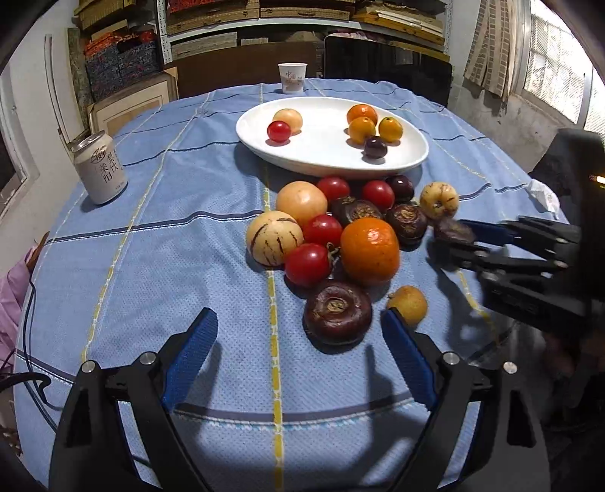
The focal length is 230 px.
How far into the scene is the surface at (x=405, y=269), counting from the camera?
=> 17.0 cm
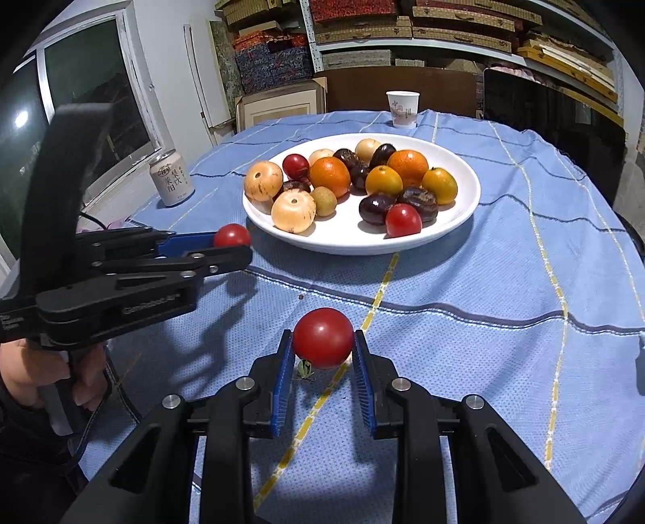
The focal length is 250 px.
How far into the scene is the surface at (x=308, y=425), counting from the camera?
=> 12.2 cm
